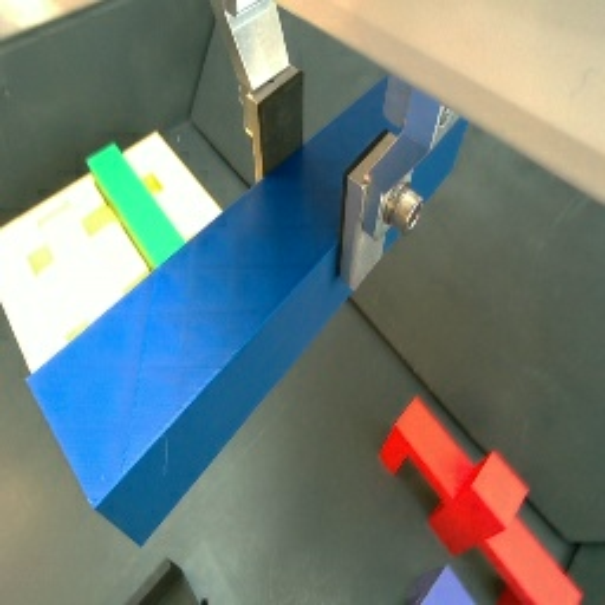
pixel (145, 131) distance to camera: 56.1cm
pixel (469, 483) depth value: 28.0cm
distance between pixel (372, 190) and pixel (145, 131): 53.9cm
